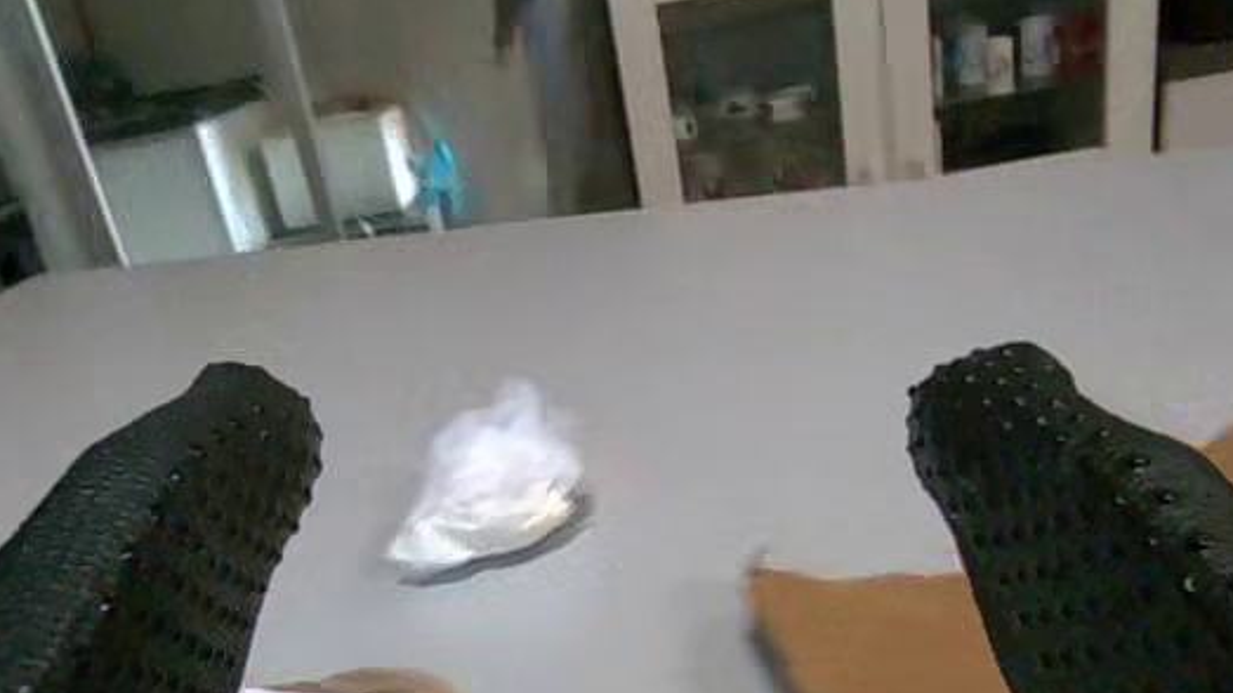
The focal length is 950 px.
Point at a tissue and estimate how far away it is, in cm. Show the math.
Location: (489, 484)
Endpoints: (384, 556), (564, 434)
Apparent size = √((564 - 384)² + (556 - 434)²) = 217 px
Physical size ≈ 6.9 cm
Depth = focal length × physical size / apparent size = 950 × 6.9 / 217 = 30.2 cm
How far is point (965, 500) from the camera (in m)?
0.094
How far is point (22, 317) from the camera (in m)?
0.770
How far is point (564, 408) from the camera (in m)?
0.383
